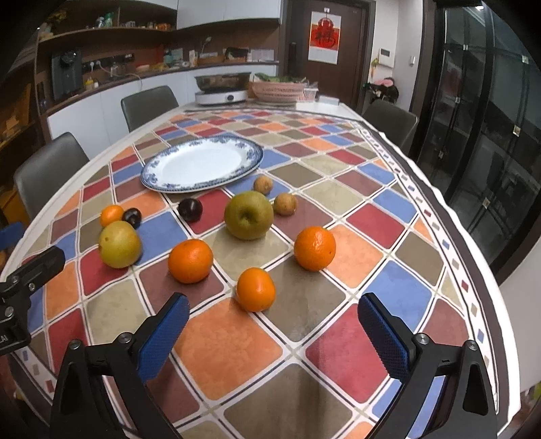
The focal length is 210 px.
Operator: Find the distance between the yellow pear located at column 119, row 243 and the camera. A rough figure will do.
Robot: ~15 cm
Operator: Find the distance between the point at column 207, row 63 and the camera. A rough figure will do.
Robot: ~150 cm
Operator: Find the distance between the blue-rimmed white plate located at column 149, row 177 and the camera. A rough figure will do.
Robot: ~29 cm
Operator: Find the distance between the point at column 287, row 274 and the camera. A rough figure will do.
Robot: ~19 cm
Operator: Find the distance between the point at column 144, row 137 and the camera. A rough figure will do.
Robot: ~49 cm
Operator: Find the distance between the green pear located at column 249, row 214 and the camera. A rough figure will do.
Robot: ~19 cm
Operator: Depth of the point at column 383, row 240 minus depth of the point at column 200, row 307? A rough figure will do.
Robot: ~7 cm
